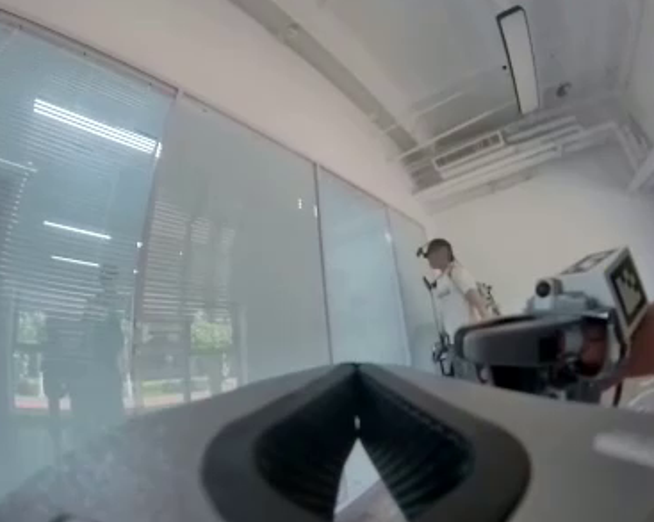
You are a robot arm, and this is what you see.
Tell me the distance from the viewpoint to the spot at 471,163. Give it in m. 2.668 m.
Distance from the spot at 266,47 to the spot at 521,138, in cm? 270.3 cm.
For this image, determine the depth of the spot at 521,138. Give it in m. 2.327 m.
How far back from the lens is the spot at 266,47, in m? 1.727 m.
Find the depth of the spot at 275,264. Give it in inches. 56.5 in.
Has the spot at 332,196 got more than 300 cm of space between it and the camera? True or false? False.
